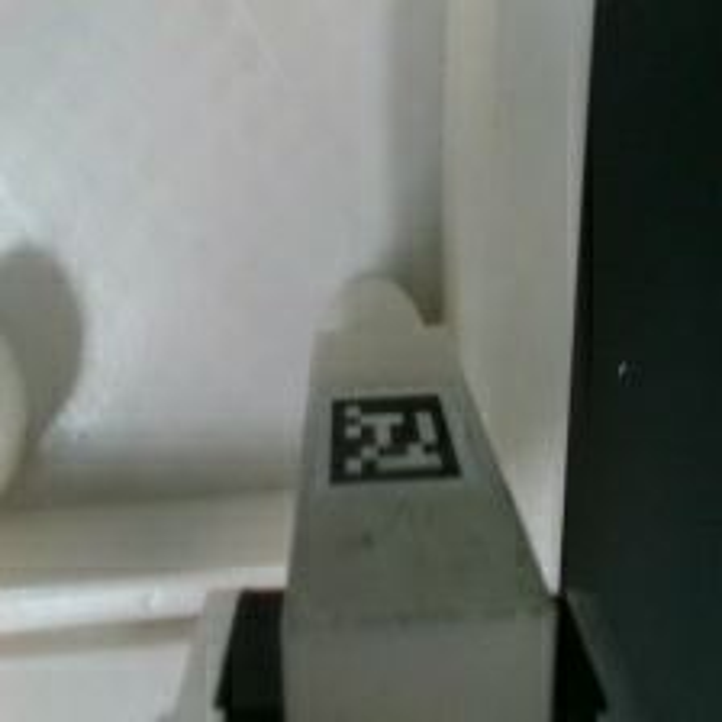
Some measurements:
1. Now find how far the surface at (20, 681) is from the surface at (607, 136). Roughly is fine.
175 millimetres
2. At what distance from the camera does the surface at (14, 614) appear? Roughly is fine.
127 millimetres
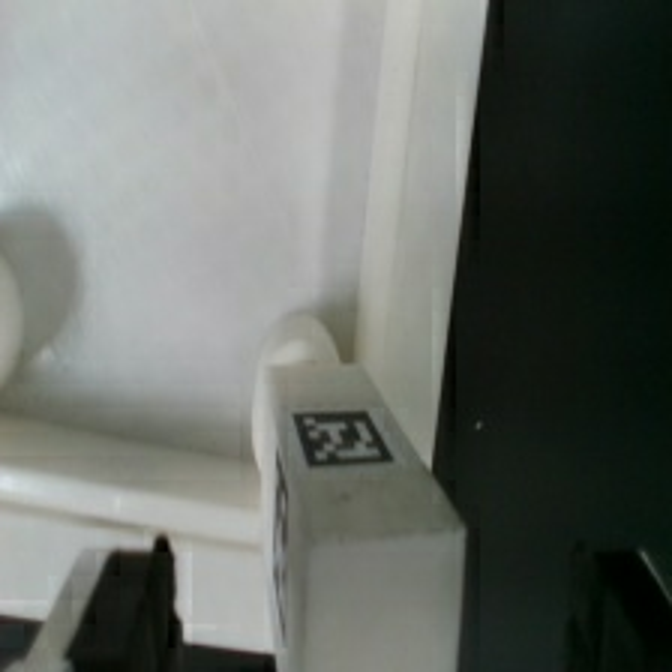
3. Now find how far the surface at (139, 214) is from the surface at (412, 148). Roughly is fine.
97 millimetres
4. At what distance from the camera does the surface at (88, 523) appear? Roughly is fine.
155 millimetres
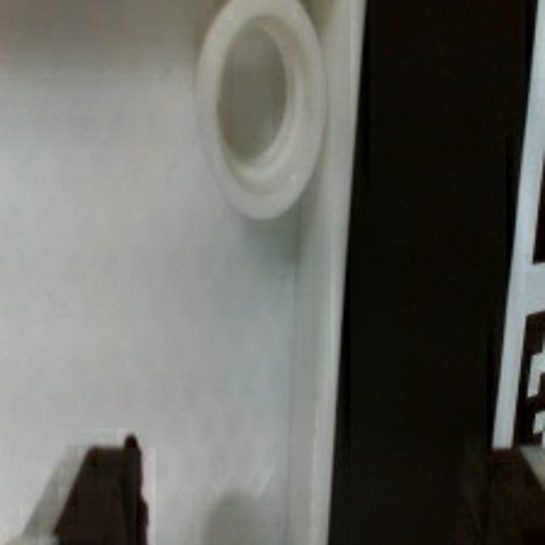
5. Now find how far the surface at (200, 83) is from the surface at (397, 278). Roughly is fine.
90 millimetres
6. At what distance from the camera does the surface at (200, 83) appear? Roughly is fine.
96 millimetres
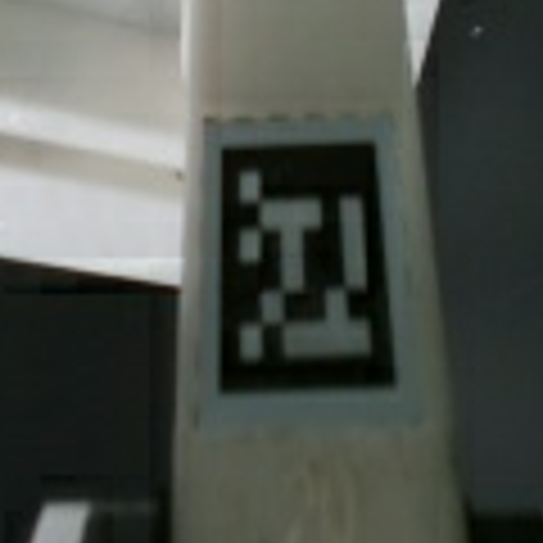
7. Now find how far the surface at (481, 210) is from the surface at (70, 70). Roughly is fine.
146 millimetres
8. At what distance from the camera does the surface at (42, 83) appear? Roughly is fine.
192 millimetres
